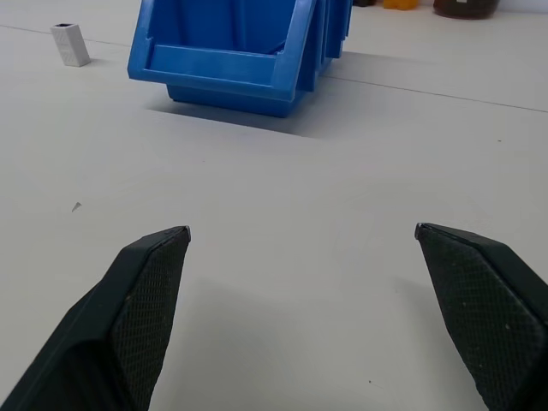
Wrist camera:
Please compare the point at [473, 348] and the point at [391, 95] and say which is nearer to the camera.

The point at [473, 348].

The point at [349, 83] and the point at [157, 276]: which of them is farther from the lens?

The point at [349, 83].

How much is the distance from the point at [473, 348] to the point at [391, 95]? Round it.

23 cm.

From this vantage point, how far off is the point at [163, 276]? Round it.

8 cm.

Report the depth value at the point at [130, 383]. Round it.

6 cm.

Distance of the point at [349, 83] relative to the point at [157, 276]? Round it.

26 cm.

Depth to the point at [157, 248], please. Round it.

8 cm.

